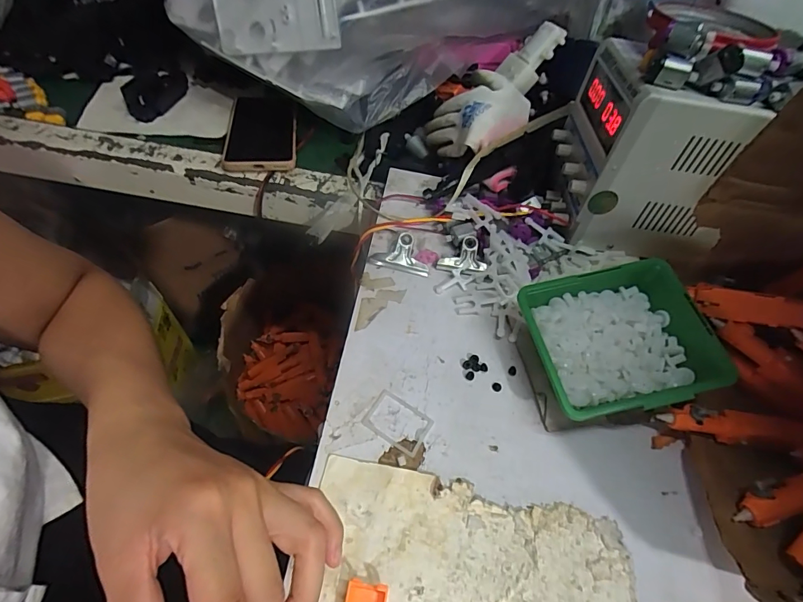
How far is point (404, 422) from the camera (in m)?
0.32
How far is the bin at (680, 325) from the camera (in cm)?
33.6
